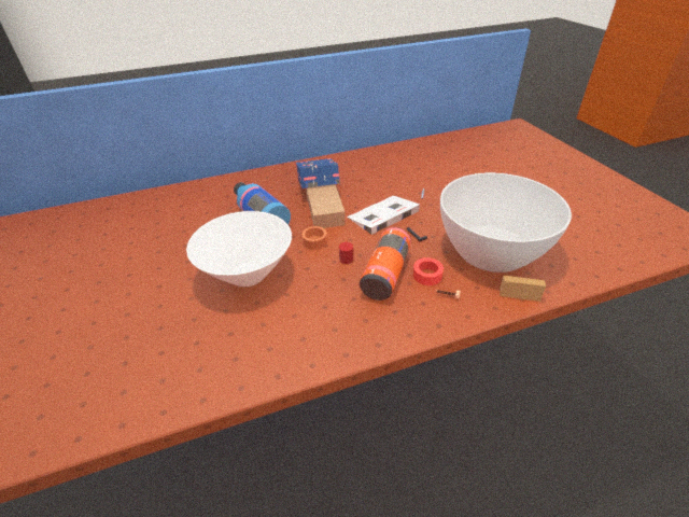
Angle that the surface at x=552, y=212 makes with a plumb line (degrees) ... 16
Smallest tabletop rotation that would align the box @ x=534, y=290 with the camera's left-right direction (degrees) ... 13
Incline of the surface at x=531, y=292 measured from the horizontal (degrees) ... 90
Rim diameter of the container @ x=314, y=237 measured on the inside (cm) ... 3.5
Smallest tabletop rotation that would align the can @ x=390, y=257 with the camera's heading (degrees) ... 21
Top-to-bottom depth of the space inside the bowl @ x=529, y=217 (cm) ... 9.0
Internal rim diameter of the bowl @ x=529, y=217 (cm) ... 19.7
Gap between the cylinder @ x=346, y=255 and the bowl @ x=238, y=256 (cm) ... 8.9
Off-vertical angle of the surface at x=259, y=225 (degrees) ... 33
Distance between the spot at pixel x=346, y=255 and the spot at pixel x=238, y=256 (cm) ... 18.8
